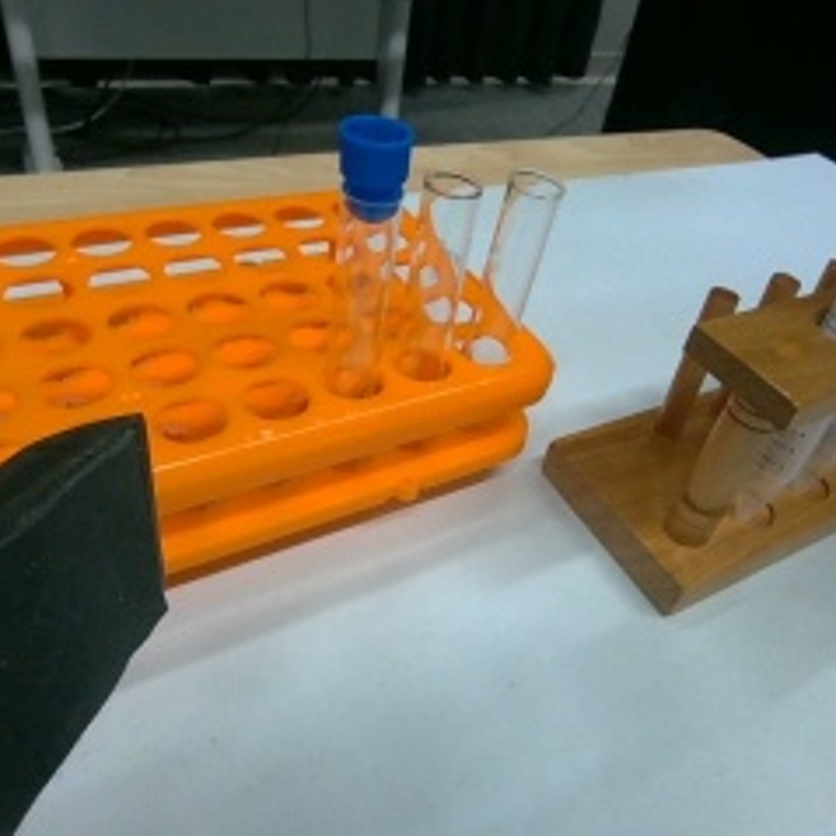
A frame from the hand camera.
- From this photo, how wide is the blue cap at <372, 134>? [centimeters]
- Probably around 1.5 cm.
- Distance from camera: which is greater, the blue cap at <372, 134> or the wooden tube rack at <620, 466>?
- That's the wooden tube rack.
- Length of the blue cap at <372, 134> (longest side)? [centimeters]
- 2.2 cm end to end.
